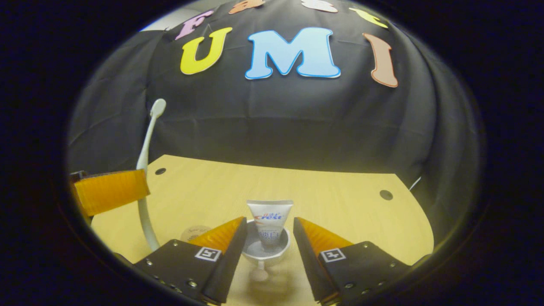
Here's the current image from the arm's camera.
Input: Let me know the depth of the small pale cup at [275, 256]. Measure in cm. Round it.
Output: About 12 cm
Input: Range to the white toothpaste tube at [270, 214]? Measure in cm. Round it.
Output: About 13 cm
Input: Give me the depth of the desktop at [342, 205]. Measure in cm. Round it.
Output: About 30 cm
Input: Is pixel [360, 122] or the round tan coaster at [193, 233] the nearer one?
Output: The round tan coaster at [193, 233]
